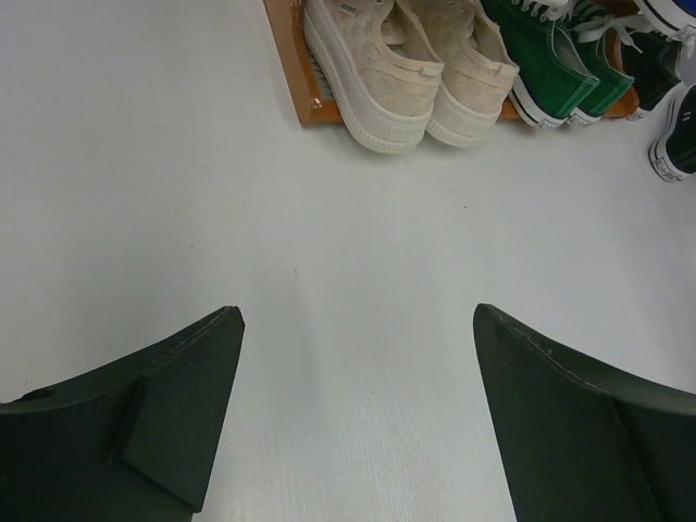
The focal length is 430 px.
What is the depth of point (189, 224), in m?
0.34
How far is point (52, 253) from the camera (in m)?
0.30
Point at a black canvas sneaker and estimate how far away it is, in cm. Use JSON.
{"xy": [672, 152], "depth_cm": 58.4}
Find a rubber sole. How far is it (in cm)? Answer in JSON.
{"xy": [383, 131], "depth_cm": 38.0}
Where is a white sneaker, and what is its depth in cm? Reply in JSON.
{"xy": [385, 86], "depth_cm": 35.6}
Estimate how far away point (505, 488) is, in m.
0.36
